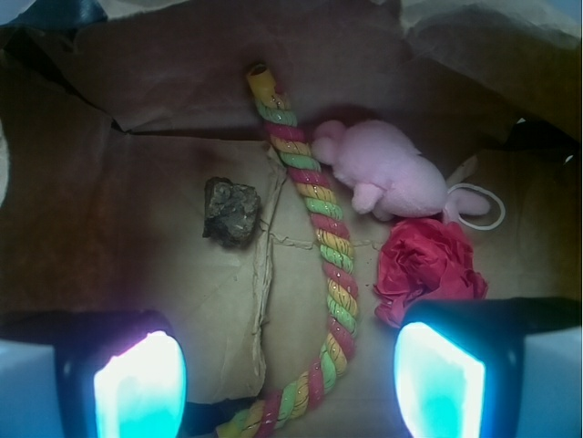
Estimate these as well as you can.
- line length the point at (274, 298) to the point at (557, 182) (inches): 7
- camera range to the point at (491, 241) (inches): 7
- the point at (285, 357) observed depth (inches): 7
